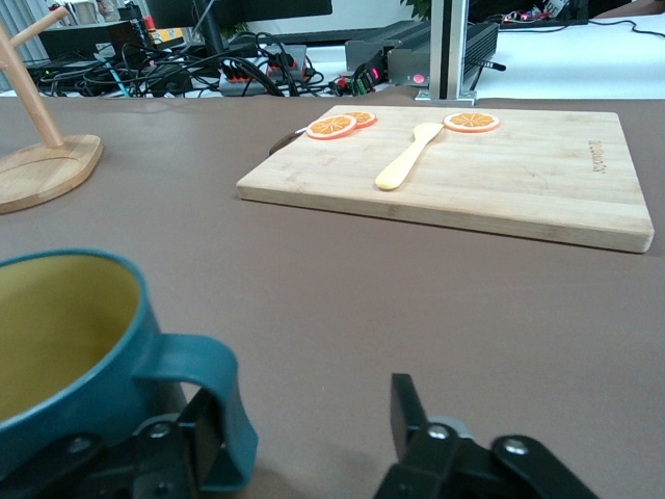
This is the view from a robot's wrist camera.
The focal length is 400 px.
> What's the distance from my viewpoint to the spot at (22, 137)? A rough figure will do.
26 inches
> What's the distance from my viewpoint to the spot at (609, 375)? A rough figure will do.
8 inches
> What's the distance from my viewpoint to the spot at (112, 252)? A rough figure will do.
13 inches
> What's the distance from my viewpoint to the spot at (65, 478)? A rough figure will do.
4 inches
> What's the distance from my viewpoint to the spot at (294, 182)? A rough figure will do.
15 inches
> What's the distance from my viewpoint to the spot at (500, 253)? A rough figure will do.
11 inches
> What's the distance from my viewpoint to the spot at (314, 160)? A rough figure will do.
16 inches
